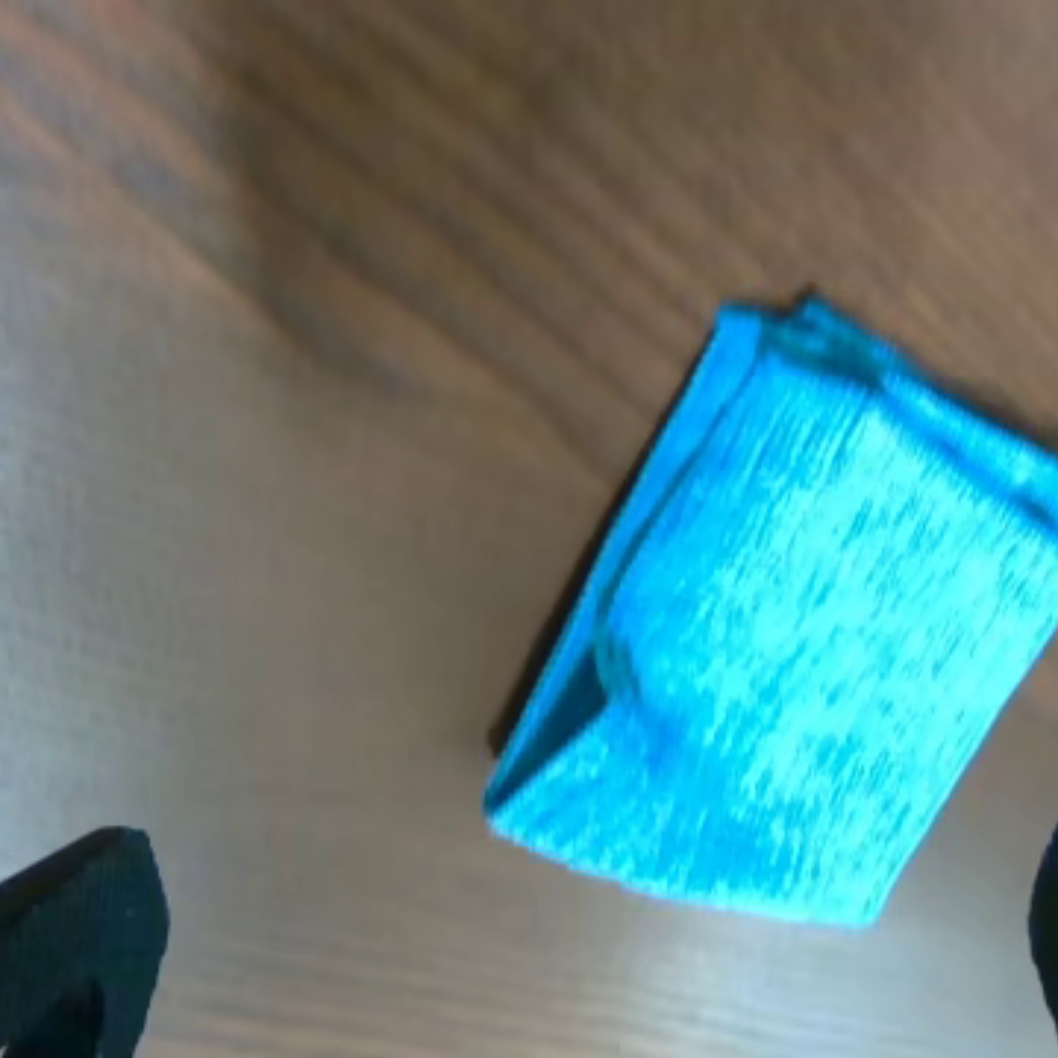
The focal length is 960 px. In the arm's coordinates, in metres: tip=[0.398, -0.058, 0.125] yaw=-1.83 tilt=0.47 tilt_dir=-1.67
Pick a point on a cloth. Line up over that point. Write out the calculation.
Cloth: at (839, 574)
Going straight down, the gripper lands at: (299, 475)
Error right in the picture ≈ 0.129 m
Error up in the picture ≈ -0.036 m
Picture right, in the arm's axes = (cos(yaw), sin(yaw)) = (cos(-1.83), sin(-1.83)) = (-0.256, -0.967)
Picture up, in the arm's axes = (-sin(yaw), cos(yaw)) = (0.967, -0.256)
Move = error right × picture right + error up × picture up = 0.129 × (-0.256, -0.967) + (-0.036) × (0.967, -0.256) = (-0.068, -0.116) m
Target = tip + move = (0.398, -0.058) + (-0.068, -0.116) = (0.330, -0.174) m
Distance to move = √((-0.068)² + (-0.116)²) = 0.134 m
Lined up already (within 0.02 m)? 0.134 ≥ 0.02, so no
